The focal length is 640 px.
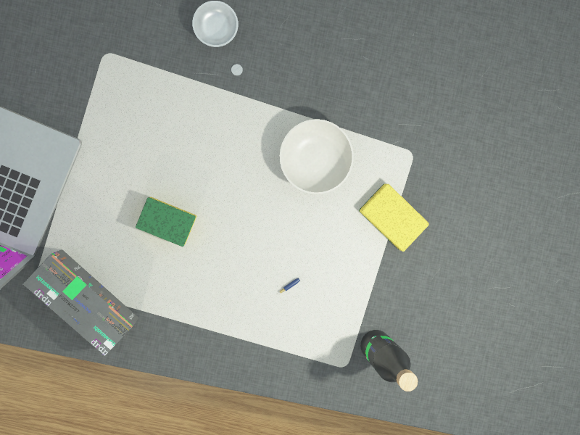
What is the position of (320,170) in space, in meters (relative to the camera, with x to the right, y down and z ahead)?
(0.057, -0.090, 1.200)

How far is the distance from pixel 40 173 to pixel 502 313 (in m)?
0.92

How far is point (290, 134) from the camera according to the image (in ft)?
3.80

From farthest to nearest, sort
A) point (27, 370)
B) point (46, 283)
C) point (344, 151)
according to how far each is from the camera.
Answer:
point (27, 370)
point (344, 151)
point (46, 283)

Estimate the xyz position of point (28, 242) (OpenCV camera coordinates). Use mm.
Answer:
(-473, 45, 1151)

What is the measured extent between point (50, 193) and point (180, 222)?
243 millimetres

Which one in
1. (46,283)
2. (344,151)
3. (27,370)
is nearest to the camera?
(46,283)

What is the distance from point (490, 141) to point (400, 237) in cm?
26.0

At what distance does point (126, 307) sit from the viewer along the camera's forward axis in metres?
1.18

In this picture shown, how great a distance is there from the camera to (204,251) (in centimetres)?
119.2

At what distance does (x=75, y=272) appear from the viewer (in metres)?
1.12

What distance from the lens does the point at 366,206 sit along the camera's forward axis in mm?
1186

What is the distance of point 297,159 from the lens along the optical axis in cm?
119.4

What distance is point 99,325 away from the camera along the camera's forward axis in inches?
43.79

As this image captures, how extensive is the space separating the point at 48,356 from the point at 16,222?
0.89 m

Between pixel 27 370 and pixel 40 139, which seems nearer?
pixel 40 139

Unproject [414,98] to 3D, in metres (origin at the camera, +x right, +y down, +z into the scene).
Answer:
(0.237, -0.227, 1.213)

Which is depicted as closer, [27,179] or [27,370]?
[27,179]

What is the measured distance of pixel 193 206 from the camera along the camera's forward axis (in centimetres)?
118.6

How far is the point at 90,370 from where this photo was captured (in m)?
1.91

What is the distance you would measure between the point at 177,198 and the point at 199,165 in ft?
0.24

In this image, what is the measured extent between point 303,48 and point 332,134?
0.17m
